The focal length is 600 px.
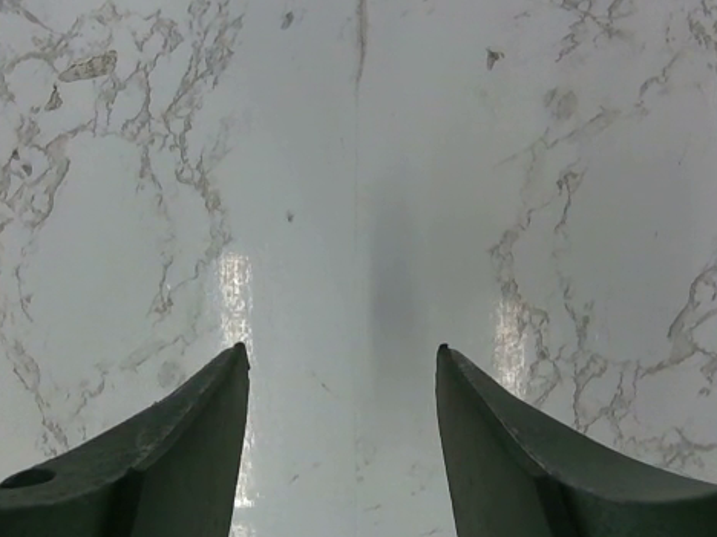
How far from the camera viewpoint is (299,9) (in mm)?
244

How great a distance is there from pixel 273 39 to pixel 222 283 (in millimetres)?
103

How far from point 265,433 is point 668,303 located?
172 mm

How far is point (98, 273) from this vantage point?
25.3 centimetres

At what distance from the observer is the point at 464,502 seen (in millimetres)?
114

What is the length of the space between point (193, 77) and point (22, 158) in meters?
0.083

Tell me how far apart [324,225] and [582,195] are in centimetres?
10.4

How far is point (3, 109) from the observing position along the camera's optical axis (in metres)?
0.254

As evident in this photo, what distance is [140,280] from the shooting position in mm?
252

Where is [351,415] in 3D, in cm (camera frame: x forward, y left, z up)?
(24.8, 0.3, -6.1)

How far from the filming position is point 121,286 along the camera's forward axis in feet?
0.829

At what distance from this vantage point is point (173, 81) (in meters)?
0.248

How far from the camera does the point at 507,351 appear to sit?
0.242m

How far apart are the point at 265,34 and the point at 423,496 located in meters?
0.201

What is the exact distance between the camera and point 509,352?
0.795 feet

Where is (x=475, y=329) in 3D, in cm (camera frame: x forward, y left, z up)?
(24.3, -4.7, -2.5)

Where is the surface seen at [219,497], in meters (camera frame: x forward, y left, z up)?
(0.115, 0.027, -0.045)

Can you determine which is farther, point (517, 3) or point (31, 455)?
point (31, 455)

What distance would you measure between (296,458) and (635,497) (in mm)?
203
